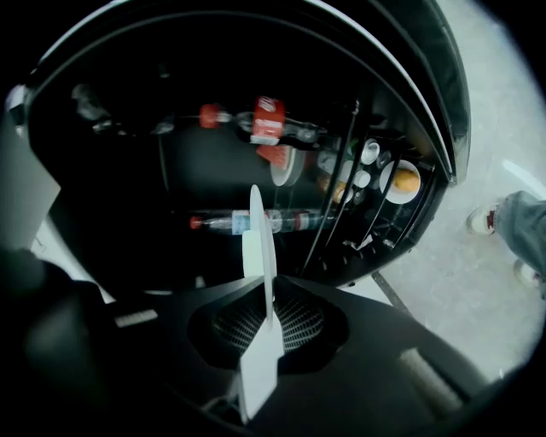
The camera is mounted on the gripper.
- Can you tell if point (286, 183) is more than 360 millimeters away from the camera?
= No.
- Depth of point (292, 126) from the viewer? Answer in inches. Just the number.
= 5
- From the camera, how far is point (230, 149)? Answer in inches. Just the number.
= 12
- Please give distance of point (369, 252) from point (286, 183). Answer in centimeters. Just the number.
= 33
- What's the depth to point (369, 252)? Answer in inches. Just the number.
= 13
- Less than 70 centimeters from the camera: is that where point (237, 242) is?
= Yes.
